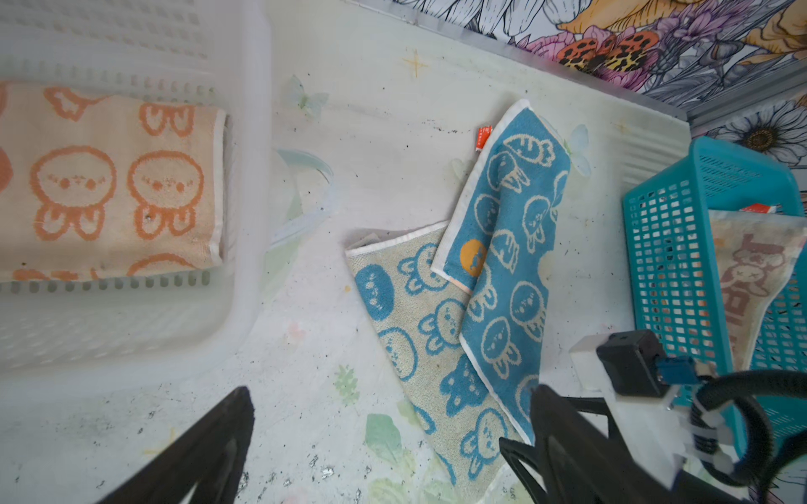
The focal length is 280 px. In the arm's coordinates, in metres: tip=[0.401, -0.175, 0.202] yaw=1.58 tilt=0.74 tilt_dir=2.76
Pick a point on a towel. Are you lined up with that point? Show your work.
Towel: pixel (416, 305)
Spot straight below the gripper: (325, 342)
Gap right in the picture ≈ 0.094 m
Gap up in the picture ≈ 0.031 m
Picture right, in the arm's axes = (cos(yaw), sin(yaw)) = (cos(1.58), sin(1.58)) = (-0.009, 1.000)
Picture up, in the arm's axes = (-sin(yaw), cos(yaw)) = (-1.000, -0.009)
Move = gap right * picture right + gap up * picture up = 0.094 * (-0.009, 1.000) + 0.031 * (-1.000, -0.009) = (-0.032, 0.094) m
Goal = tip + move = (0.401, -0.175) + (-0.032, 0.094) = (0.369, -0.081) m
Length of the move = sqrt((-0.032)^2 + 0.094^2) = 0.099 m
Lined up (within 0.02 m)? 0.099 >= 0.02, so no
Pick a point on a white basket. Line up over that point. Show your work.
White basket: pixel (96, 337)
Spot straight below the gripper: (325, 342)
Gap right in the picture ≈ -0.168 m
Gap up in the picture ≈ 0.010 m
Picture right, in the arm's axes = (cos(yaw), sin(yaw)) = (cos(1.58), sin(1.58)) = (-0.009, 1.000)
Picture up, in the arm's axes = (-sin(yaw), cos(yaw)) = (-1.000, -0.009)
Move = gap right * picture right + gap up * picture up = -0.168 * (-0.009, 1.000) + 0.010 * (-1.000, -0.009) = (-0.008, -0.168) m
Goal = tip + move = (0.401, -0.175) + (-0.008, -0.168) = (0.393, -0.343) m
Length of the move = sqrt((-0.008)^2 + (-0.168)^2) = 0.168 m
Lined up to begin with (within 0.02 m)? 0.168 >= 0.02, so no
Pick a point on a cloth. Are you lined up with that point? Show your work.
Cloth: pixel (113, 170)
Spot straight below the gripper: (325, 342)
Gap right in the picture ≈ -0.164 m
Gap up in the picture ≈ 0.125 m
Picture right, in the arm's axes = (cos(yaw), sin(yaw)) = (cos(1.58), sin(1.58)) = (-0.009, 1.000)
Picture up, in the arm's axes = (-sin(yaw), cos(yaw)) = (-1.000, -0.009)
Move = gap right * picture right + gap up * picture up = -0.164 * (-0.009, 1.000) + 0.125 * (-1.000, -0.009) = (-0.124, -0.165) m
Goal = tip + move = (0.401, -0.175) + (-0.124, -0.165) = (0.277, -0.340) m
Length of the move = sqrt((-0.124)^2 + (-0.165)^2) = 0.206 m
Lined up (within 0.02 m)? 0.206 >= 0.02, so no
